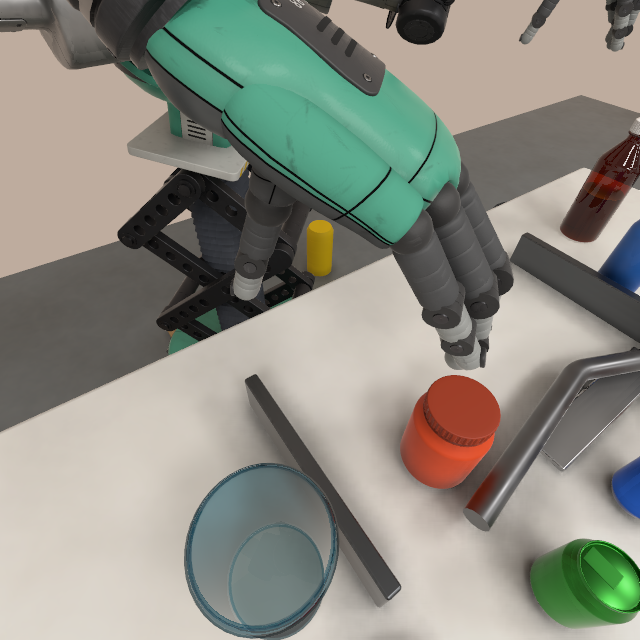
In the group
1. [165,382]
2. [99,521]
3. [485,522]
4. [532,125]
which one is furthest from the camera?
[532,125]

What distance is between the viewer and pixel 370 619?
32.2 centimetres

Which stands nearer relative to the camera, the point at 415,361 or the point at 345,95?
the point at 345,95

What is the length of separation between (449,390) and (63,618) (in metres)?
0.384

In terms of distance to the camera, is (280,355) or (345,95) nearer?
(345,95)

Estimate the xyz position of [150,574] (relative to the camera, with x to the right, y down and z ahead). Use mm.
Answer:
(-152, 229, 340)

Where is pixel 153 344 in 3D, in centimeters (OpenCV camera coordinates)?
(-66.5, 9.8, 151.1)

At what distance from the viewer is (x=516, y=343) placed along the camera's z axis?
1.739 feet

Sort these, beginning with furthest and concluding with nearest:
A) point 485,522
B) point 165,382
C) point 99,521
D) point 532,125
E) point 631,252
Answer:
point 532,125 → point 631,252 → point 165,382 → point 99,521 → point 485,522

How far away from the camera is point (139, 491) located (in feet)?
1.271

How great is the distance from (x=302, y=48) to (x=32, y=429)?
50.0cm

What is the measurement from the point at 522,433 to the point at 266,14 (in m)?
0.417

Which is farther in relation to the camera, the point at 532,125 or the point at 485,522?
the point at 532,125

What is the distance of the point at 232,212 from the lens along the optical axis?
739 mm

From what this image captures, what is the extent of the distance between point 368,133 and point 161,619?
39.9cm

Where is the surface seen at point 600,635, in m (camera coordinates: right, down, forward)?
(0.236, 0.265, 0.318)

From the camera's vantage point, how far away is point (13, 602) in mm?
325

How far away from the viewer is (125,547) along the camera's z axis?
0.354 meters

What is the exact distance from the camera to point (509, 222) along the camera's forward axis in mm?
734

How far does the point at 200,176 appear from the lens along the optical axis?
0.671 meters

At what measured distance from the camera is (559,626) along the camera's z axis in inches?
12.66

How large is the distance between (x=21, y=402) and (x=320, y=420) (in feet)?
4.526

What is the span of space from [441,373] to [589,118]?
155.57 inches
